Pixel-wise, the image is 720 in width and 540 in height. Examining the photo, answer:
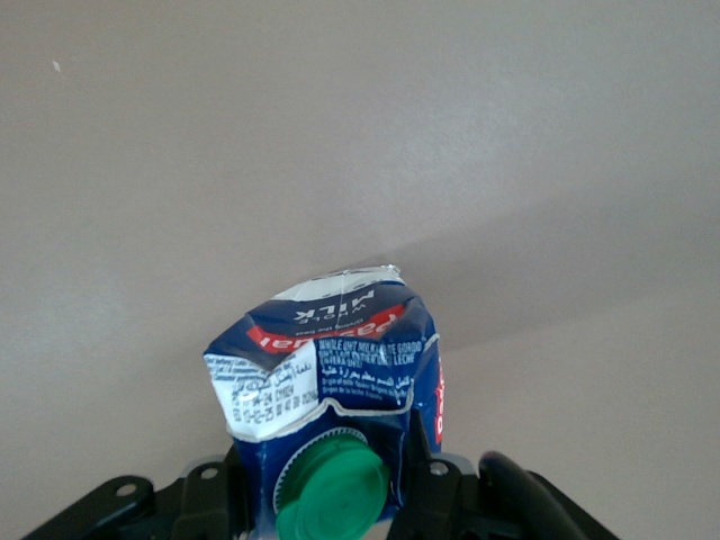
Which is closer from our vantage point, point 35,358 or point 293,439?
point 293,439

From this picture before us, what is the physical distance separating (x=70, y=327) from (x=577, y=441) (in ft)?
1.332

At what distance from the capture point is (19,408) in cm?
35.5

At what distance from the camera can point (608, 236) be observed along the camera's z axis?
0.310m

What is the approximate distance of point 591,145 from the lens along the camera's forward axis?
30.4 centimetres

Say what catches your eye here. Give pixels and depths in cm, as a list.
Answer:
- green cap (334, 487): 12.0 cm
- milk (327, 354): 12.6 cm

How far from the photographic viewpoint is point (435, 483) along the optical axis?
109mm

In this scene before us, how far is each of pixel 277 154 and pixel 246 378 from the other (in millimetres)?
232

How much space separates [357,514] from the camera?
4.90 inches

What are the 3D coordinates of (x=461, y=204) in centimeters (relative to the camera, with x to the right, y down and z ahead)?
(7.2, -4.9, 31.5)

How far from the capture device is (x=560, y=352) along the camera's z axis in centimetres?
32.1

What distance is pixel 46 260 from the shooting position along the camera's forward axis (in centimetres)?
34.1

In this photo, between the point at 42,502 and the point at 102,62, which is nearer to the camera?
the point at 102,62

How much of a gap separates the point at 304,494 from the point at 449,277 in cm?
22.6

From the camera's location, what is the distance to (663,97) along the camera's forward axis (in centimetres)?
29.7

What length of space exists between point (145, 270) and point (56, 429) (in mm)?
156

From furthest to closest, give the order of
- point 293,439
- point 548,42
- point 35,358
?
point 35,358, point 548,42, point 293,439

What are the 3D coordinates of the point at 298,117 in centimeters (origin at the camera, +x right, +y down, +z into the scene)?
(-4.7, -11.2, 31.6)
